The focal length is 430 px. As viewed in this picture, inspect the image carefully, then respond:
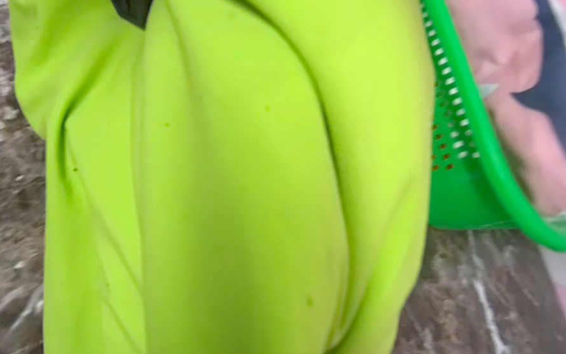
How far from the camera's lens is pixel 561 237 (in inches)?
11.76

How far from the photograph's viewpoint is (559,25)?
287mm

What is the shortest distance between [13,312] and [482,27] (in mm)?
326

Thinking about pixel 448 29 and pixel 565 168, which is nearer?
pixel 565 168

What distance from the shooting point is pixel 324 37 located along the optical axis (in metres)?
0.086

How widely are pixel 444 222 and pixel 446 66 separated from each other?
11.8 centimetres

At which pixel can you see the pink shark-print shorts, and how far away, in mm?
[549, 39], 289 mm

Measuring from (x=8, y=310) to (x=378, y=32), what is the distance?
0.634 ft

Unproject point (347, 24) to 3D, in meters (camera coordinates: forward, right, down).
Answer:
(0.088, 0.012, -0.029)

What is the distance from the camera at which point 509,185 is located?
11.12 inches

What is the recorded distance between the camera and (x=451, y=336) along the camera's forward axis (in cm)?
35.6

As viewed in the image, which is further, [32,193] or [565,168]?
[565,168]

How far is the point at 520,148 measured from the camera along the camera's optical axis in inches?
11.48

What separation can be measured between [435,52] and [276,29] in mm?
259

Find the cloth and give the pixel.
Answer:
(252, 140)

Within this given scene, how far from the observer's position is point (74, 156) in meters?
0.173

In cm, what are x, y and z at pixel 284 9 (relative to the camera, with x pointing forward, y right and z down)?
(8.5, 0.0, -3.1)

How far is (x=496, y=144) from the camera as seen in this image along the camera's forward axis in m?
0.286
